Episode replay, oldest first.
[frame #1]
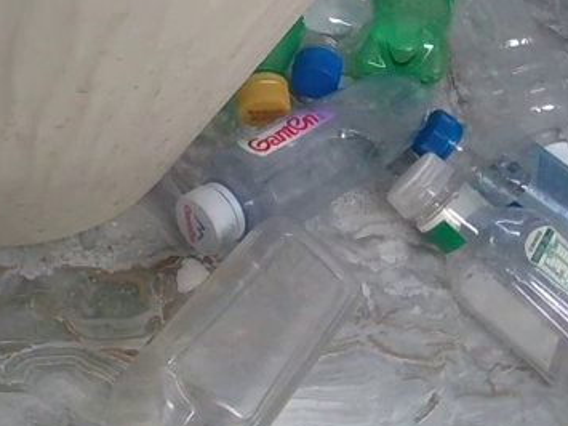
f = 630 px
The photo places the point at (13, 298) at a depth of twenty-seven centimetres.
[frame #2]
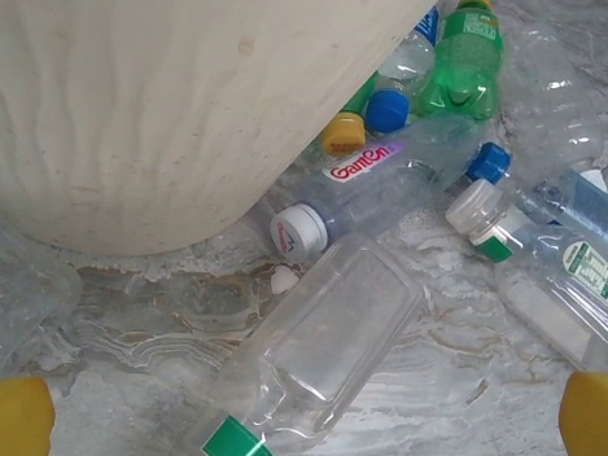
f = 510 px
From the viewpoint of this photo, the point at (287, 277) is thirty-two centimetres away.
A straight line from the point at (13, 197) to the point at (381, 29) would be seventeen centimetres long.
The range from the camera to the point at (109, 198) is twenty-one centimetres.
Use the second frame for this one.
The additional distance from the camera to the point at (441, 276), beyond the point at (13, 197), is fourteen centimetres.
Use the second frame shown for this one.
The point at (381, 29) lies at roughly fifteen centimetres from the camera.
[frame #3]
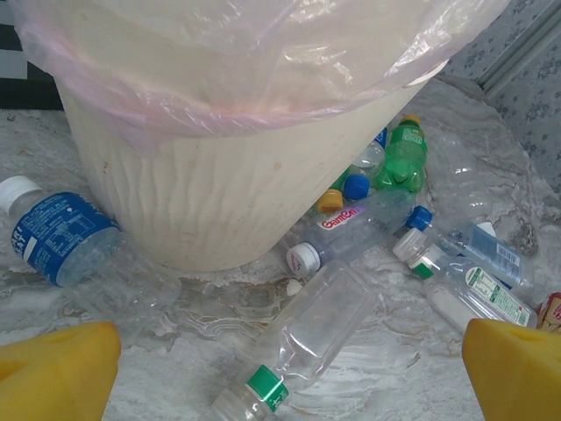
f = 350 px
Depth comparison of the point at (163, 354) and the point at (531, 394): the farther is the point at (163, 354).
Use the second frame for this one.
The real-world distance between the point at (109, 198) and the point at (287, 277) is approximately fourteen centimetres.
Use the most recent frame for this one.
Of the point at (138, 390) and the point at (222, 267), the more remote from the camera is the point at (222, 267).
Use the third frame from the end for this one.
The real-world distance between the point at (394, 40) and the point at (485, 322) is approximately nineteen centimetres.
